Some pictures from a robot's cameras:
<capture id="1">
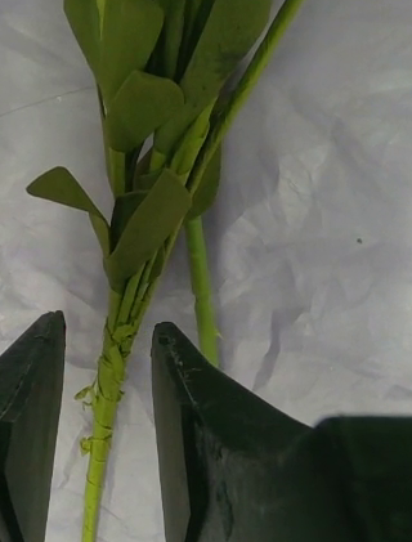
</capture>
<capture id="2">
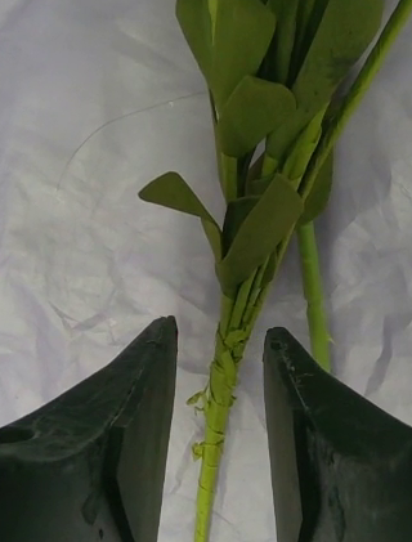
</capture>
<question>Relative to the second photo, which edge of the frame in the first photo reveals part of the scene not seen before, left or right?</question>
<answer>Right</answer>
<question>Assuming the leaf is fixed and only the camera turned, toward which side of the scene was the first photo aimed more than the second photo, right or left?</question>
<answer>Right</answer>
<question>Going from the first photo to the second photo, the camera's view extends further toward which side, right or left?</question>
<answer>Left</answer>
